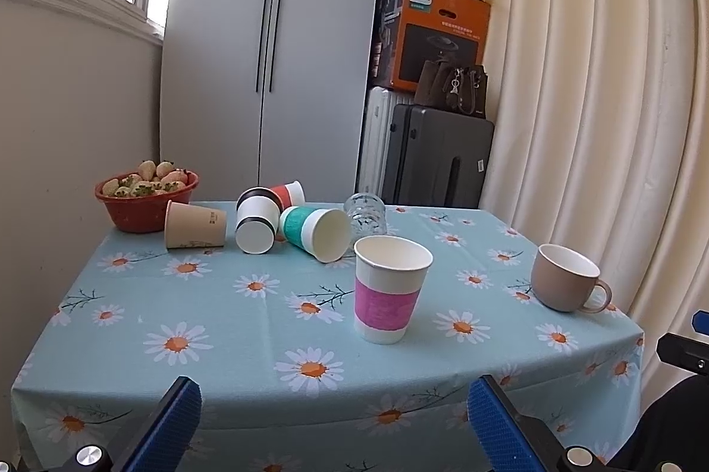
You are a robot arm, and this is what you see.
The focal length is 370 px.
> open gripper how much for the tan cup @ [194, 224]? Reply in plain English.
I'd estimate 0.059 meters.
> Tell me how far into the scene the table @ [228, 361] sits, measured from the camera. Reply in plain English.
I'd say 0.313 meters.
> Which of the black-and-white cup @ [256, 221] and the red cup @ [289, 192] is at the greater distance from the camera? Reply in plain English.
Looks like the red cup.
